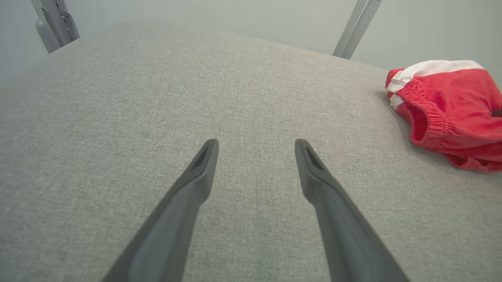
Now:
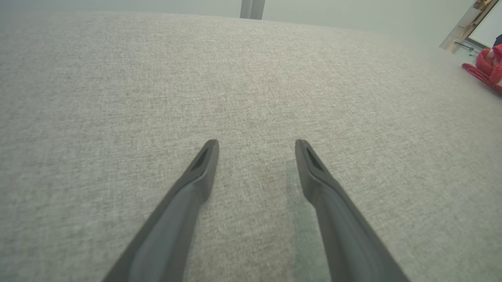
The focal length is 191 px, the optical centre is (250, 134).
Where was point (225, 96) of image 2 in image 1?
[338, 101]
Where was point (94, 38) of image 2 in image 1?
[267, 56]
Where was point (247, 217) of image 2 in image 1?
[348, 148]
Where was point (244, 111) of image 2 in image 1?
[348, 110]
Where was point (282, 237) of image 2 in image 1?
[362, 161]
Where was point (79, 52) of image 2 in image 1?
[264, 62]
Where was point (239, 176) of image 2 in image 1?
[345, 134]
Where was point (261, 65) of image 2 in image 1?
[358, 90]
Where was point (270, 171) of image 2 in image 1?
[359, 137]
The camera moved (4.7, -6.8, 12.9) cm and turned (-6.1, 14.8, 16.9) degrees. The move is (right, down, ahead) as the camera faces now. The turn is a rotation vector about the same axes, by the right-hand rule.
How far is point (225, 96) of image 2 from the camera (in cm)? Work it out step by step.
Same point in image 1: (338, 101)
Lens distortion: small
With the camera's turn undone = (338, 101) rotated by (6.1, -14.8, -16.9) degrees = (270, 67)
Parallax in x = 270 - 225 = 45 px
Pixels from centre = 270 - 250 = 20 px
Depth = (focal length · move right - pixels from centre · move ahead) / parallax = (191 · 4.7 - 20 · 12.9) / 45 = (897.7 - 258) / 45 = 639.7 / 45 = 14.2 cm
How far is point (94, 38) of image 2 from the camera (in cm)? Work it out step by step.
Same point in image 1: (267, 56)
Lens distortion: too large to triangulate
Depth ≈ 16.5 cm
